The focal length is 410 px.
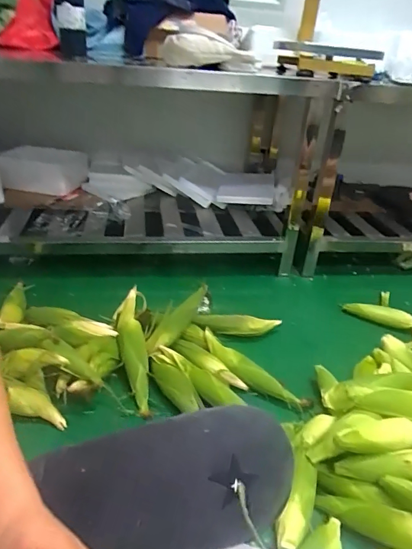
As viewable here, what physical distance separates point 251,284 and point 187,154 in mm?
807

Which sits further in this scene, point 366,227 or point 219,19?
point 366,227

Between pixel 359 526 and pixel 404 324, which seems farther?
pixel 404 324

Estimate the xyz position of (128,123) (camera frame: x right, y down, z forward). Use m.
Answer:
(-0.346, -0.674, 1.840)

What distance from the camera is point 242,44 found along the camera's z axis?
1659 mm

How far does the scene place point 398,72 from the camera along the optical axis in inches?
63.61

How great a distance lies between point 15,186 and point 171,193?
0.72m

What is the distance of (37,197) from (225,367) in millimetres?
1255

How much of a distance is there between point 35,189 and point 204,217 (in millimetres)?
783

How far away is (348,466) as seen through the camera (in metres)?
0.87

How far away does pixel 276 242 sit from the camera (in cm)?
166.9

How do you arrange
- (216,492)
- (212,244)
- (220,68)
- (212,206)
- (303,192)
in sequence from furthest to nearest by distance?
(303,192) > (212,206) > (212,244) > (220,68) > (216,492)

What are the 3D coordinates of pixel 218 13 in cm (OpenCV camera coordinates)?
(5.0, -106.4, 167.9)

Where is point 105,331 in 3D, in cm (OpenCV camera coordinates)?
(-27.2, 15.5, 111.5)

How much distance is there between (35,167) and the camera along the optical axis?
6.034 feet

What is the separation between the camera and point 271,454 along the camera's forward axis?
1.494 feet

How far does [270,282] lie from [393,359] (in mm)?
639

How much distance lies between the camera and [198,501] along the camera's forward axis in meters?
0.41

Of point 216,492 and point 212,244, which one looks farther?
point 212,244

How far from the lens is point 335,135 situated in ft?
7.29

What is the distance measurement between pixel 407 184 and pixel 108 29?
1743mm

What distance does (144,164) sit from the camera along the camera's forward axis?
195.0 centimetres

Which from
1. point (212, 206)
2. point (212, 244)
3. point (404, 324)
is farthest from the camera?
point (212, 206)
